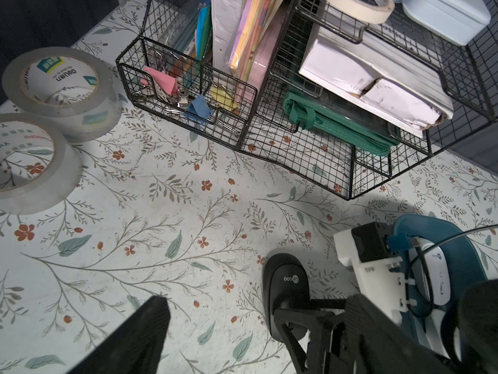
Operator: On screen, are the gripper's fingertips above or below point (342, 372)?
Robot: The gripper's fingertips appear above point (342, 372) in the 2D image.
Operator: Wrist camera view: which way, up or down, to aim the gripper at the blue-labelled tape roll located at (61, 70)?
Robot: I'd say up.
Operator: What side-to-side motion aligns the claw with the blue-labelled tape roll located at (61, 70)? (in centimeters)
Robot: Around 27.1 cm left.
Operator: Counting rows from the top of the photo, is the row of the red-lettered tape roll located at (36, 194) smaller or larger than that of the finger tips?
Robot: The row number is smaller for the red-lettered tape roll located at (36, 194).
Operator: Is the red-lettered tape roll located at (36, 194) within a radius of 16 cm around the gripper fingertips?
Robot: No
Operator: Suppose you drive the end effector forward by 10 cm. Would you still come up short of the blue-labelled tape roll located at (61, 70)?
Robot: Yes
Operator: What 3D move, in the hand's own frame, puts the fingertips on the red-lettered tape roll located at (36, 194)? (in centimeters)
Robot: It's 23.2 cm left, 2.1 cm down and 13.4 cm forward.
